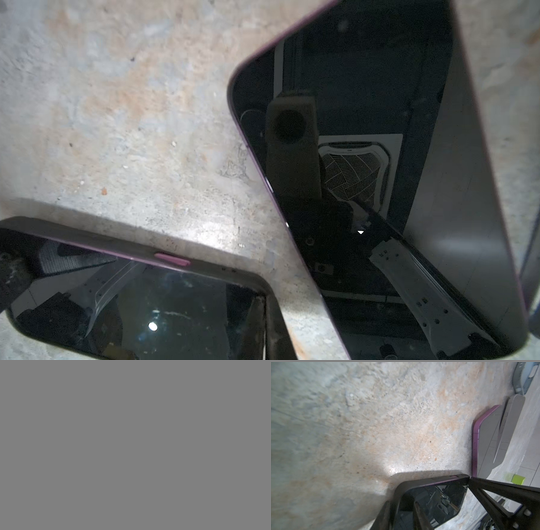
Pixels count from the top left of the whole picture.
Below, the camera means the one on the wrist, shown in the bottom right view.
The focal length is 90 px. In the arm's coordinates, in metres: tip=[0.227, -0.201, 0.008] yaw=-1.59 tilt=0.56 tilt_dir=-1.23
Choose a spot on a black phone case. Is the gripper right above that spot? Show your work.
Black phone case: pixel (431, 480)
Where the gripper would land: (400, 506)
Gap right in the image ≈ 0.044 m
Gap up in the image ≈ 0.013 m
Image right, in the arm's axes = (cos(yaw), sin(yaw)) = (cos(-1.59), sin(-1.59)) = (-0.019, -1.000)
Image up, in the arm's axes = (-sin(yaw), cos(yaw)) = (1.000, -0.019)
Move = gap right × image right + gap up × image up = 0.044 × (-0.019, -1.000) + 0.013 × (1.000, -0.019) = (0.012, -0.044) m
Target = tip + move = (0.227, -0.201) + (0.012, -0.044) = (0.239, -0.245) m
Distance to move = √(0.012² + (-0.044)²) = 0.046 m
Lined up (within 0.02 m)? 0.046 ≥ 0.02, so no
